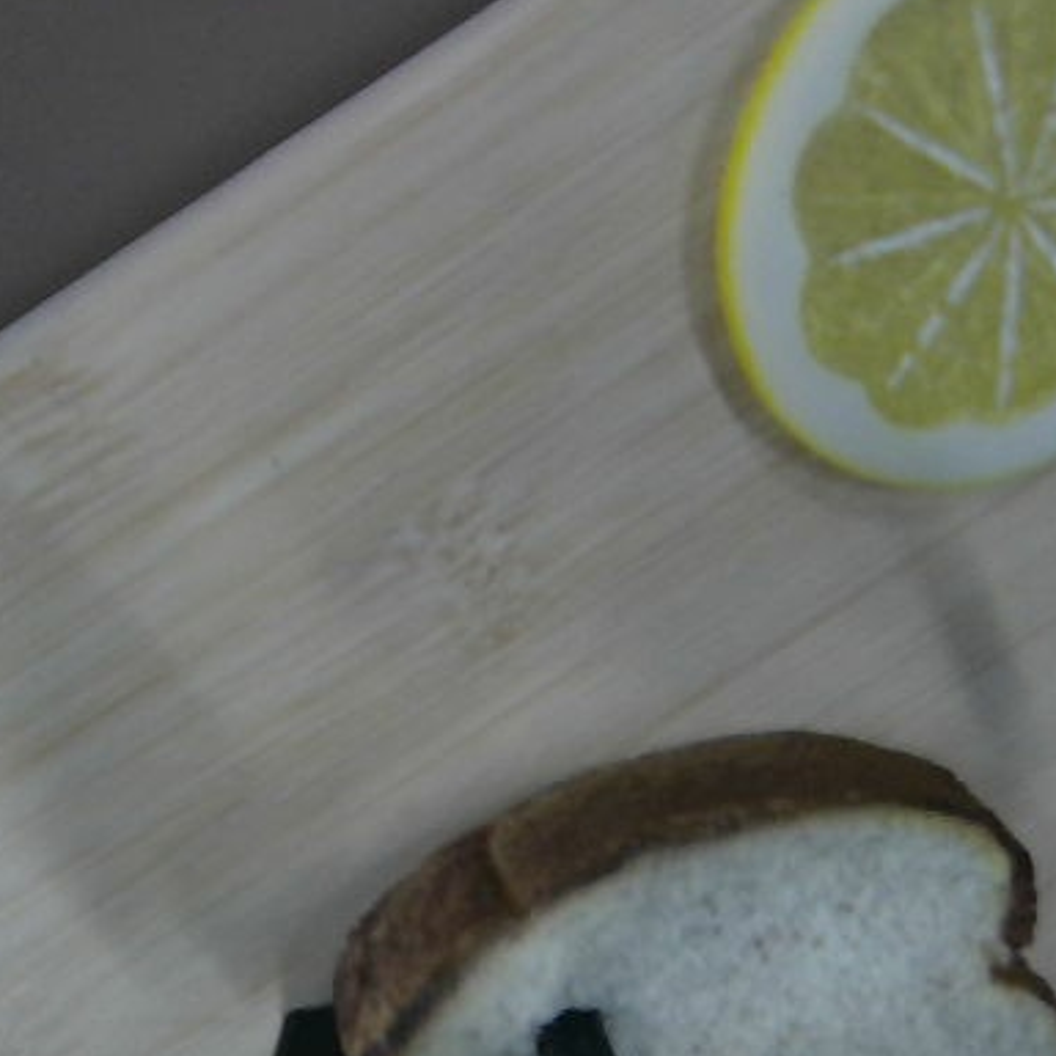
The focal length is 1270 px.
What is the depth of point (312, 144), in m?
0.118
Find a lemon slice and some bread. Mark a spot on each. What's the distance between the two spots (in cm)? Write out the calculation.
Lemon slice: pixel (966, 229), depth ≈ 12.8 cm
Bread: pixel (787, 914), depth ≈ 13.9 cm
Offset across the image ≈ 7.3 cm
Depth offset = 13.9 - 12.8 = 1.1 cm
Straight-line distance = √(offset across the image² + depth offset²) = √(7.3² + 1.1²) = 7.4 cm
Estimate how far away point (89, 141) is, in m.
0.124
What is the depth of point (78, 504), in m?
0.124
